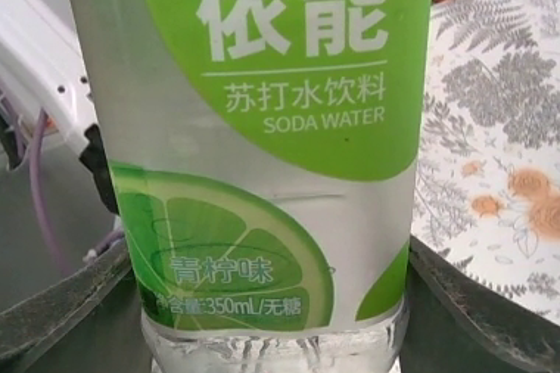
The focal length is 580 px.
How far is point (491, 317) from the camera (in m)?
0.089
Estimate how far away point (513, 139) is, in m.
0.504
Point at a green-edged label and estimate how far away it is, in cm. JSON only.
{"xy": [291, 22], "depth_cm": 8.1}
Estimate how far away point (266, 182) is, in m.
0.093
